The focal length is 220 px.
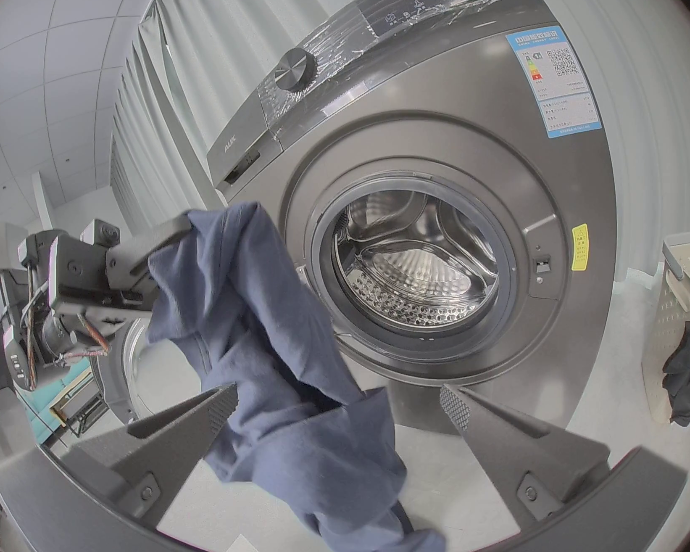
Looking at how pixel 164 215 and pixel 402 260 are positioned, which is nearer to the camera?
pixel 402 260

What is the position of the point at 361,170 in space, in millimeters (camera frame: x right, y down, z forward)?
(23, -138, 270)

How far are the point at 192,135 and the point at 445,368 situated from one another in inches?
66.60

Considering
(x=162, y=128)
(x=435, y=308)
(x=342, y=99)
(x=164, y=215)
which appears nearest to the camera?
(x=342, y=99)

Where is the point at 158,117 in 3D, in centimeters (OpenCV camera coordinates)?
(-124.2, -107.9, 95.8)

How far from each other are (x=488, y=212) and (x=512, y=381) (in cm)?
28.6

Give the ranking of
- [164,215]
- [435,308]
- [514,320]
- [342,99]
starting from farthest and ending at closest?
[164,215] > [435,308] > [514,320] > [342,99]

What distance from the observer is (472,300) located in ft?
1.847

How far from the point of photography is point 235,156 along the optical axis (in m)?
0.330

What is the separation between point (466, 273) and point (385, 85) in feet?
1.653

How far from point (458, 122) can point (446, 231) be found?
0.366 meters

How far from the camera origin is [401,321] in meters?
0.470

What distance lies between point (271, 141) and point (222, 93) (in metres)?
1.067

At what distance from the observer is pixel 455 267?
1.843ft

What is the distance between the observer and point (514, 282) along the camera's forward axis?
0.234 metres

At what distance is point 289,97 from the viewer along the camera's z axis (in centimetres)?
23.6

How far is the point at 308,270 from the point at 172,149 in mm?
1479

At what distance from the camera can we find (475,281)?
0.553 metres

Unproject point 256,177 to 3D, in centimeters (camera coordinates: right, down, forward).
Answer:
(-15.2, -17.3, 34.3)

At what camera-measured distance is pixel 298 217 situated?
36.1cm

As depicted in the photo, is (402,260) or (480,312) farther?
(402,260)

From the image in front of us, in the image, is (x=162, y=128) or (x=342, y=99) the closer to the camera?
(x=342, y=99)

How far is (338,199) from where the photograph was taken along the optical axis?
0.299m
